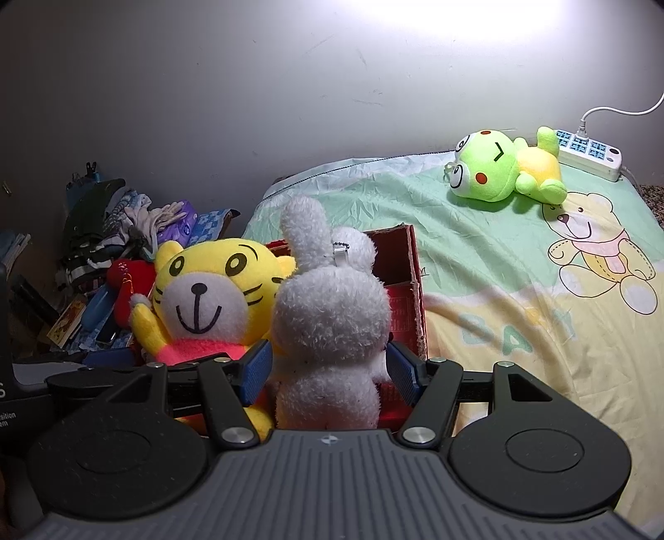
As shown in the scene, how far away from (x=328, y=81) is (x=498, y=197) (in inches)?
15.07

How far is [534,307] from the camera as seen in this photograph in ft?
0.973

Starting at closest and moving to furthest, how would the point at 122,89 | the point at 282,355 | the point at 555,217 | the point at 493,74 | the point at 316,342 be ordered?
the point at 316,342 → the point at 282,355 → the point at 555,217 → the point at 493,74 → the point at 122,89

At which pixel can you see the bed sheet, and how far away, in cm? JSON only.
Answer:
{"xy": [519, 291], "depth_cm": 31.7}

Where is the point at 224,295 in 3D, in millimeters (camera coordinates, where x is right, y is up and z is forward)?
(-79, -19, 219)

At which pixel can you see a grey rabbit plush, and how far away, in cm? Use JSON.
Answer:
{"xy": [328, 324], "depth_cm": 17.2}

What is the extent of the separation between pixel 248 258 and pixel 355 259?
0.093m

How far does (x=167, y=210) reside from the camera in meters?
0.621

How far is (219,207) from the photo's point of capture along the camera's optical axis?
80.3 cm

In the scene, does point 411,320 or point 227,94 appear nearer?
point 411,320

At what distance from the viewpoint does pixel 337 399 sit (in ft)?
0.568

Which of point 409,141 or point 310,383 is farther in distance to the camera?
point 409,141

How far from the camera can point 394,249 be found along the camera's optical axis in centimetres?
28.1

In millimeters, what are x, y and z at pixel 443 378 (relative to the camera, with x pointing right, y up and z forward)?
(33, -32, 83)

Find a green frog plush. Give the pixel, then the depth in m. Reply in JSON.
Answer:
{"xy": [498, 170], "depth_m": 0.396}

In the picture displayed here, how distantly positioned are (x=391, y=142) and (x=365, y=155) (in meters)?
0.064

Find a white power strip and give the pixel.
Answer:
(589, 150)

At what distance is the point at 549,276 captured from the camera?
320 mm

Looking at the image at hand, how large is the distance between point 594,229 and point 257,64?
0.666 meters

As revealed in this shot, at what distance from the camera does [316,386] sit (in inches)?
6.89

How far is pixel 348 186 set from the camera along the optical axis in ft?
1.879
